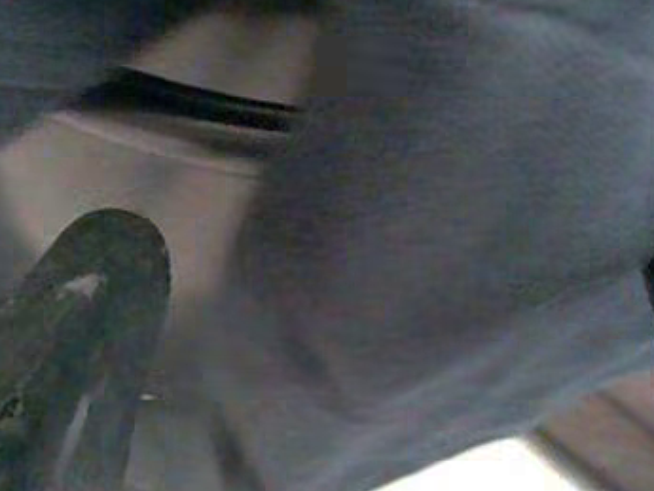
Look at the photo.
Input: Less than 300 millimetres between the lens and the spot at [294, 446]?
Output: yes
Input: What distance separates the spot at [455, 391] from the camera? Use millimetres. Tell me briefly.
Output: The camera is separated from the spot at [455, 391] by 119 millimetres.
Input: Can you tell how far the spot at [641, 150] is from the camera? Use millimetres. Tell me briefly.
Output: The spot at [641, 150] has a depth from the camera of 86 millimetres.
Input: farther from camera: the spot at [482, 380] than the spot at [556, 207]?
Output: yes
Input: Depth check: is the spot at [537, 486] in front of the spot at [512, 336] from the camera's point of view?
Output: no
